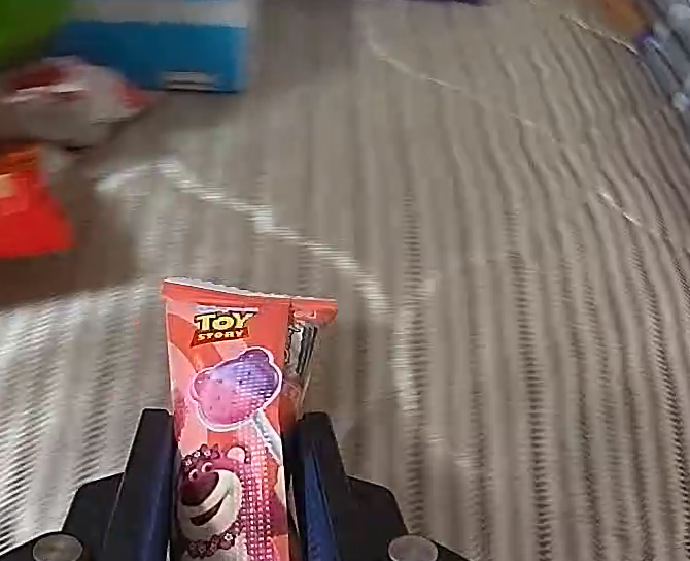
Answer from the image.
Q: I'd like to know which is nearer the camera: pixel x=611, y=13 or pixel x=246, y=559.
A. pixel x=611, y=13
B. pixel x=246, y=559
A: B. pixel x=246, y=559
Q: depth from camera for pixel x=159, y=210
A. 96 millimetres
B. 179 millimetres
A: B. 179 millimetres
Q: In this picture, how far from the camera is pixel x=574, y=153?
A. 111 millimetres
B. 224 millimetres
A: B. 224 millimetres
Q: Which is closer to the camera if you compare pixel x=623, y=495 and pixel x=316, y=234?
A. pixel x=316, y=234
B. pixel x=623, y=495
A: B. pixel x=623, y=495
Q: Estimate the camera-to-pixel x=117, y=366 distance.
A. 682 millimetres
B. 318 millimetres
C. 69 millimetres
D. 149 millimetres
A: D. 149 millimetres
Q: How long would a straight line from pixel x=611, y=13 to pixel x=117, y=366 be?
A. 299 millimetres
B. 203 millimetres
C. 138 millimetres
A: A. 299 millimetres
